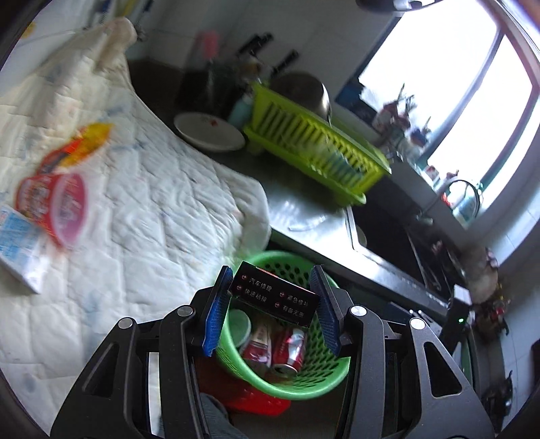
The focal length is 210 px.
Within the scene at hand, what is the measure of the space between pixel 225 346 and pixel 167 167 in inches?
11.80

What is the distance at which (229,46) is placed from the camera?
578mm

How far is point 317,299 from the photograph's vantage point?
0.311 ft

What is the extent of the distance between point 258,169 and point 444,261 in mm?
1058

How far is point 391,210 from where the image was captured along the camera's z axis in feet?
2.808

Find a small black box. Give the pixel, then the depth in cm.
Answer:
(273,295), 9.4 cm

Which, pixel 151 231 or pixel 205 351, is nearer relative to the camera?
pixel 205 351

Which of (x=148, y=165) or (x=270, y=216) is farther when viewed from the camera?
(x=270, y=216)

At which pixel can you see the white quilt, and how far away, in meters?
(141,189), 0.271 meters

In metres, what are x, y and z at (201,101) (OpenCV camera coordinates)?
(-0.225, -0.377, 0.572)

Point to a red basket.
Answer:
(256,401)

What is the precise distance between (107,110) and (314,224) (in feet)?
1.725

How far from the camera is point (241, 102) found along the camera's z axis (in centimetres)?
53.6

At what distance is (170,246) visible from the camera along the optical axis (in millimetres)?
241

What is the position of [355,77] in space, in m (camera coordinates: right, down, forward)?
(0.313, -0.526, 0.606)

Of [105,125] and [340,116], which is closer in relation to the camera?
[105,125]

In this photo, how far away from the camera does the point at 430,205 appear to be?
75.5cm

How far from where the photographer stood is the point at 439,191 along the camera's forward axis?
0.747 metres

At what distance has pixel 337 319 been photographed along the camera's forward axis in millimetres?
74

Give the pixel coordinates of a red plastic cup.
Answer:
[64, 209]

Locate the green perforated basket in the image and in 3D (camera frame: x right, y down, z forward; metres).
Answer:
(323, 378), at (0.088, 0.270, 0.267)

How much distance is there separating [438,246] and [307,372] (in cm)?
99.7
